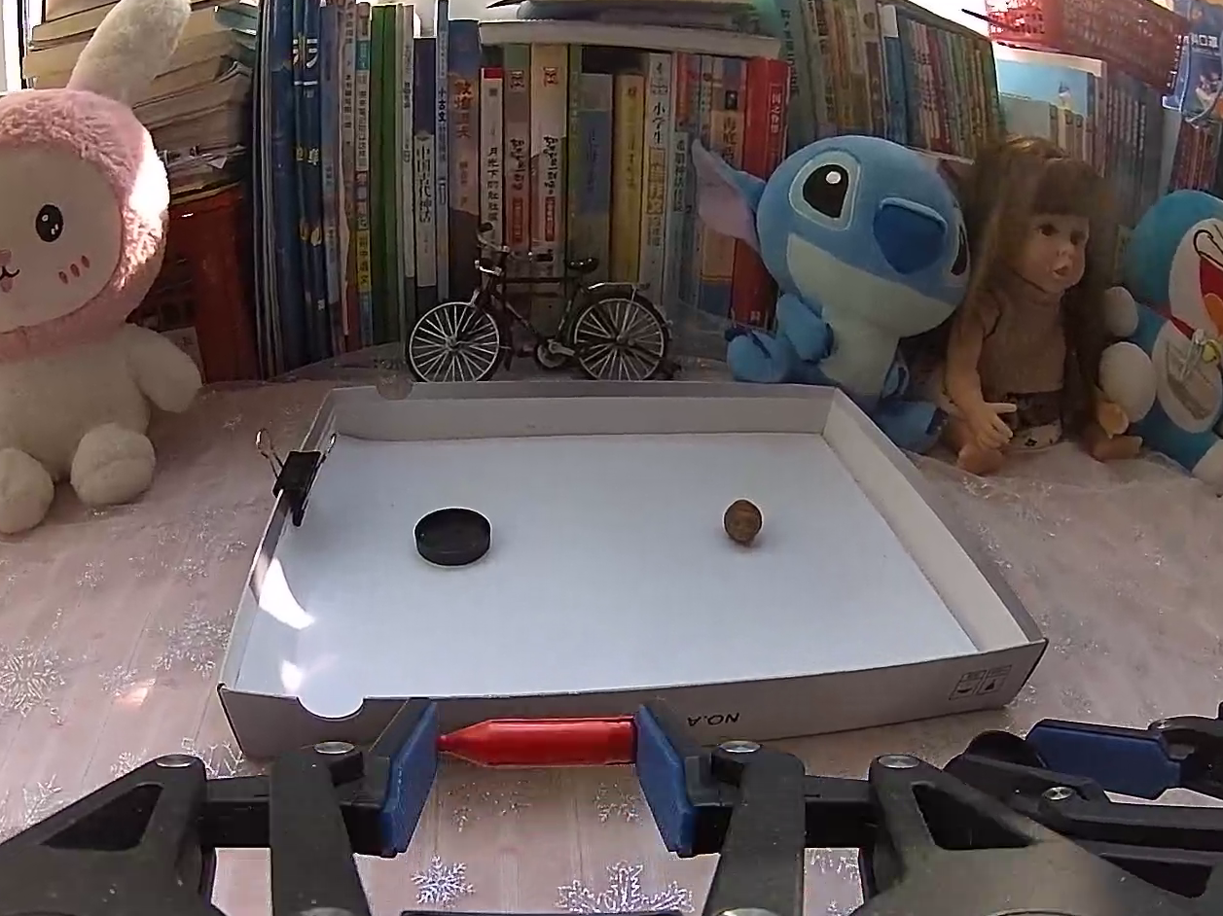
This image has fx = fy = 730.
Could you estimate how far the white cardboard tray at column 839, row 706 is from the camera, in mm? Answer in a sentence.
The white cardboard tray at column 839, row 706 sits 233 mm from the camera.
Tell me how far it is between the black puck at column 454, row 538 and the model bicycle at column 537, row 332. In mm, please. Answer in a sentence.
Measured in 3D, the distance from the black puck at column 454, row 538 to the model bicycle at column 537, row 332 is 217 mm.
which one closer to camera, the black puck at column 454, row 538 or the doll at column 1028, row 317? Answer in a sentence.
Of the black puck at column 454, row 538 and the doll at column 1028, row 317, the one in front from the camera's view is the black puck.
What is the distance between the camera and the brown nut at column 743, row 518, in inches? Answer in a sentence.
The camera is separated from the brown nut at column 743, row 518 by 12.8 in.
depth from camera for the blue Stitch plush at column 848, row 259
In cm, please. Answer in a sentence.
The depth of the blue Stitch plush at column 848, row 259 is 36.8 cm.
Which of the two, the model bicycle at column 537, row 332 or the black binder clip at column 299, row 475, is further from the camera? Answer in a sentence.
In this photo, of the model bicycle at column 537, row 332 and the black binder clip at column 299, row 475, the more distant one is the model bicycle.
